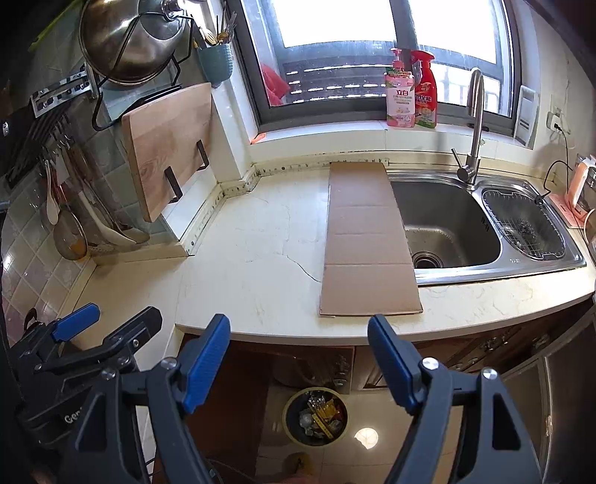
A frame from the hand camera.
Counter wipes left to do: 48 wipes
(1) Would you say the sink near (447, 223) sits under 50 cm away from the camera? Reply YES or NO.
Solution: NO
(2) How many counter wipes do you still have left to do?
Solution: I still have 48 wipes left to do.
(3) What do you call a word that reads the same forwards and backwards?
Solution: A word that reads the same both ways is called a palindrome.
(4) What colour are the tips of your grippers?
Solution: Blue
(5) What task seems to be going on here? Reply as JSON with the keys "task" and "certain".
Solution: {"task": "unclear, perhaps something with the flat brown piece on the kitchen counter", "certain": false}
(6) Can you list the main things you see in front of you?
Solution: I see a sink with a tap, a flat brown piece like cardboard on the counter, a wooden board, hanging utensils, bottles by the window and a bin on the floor.
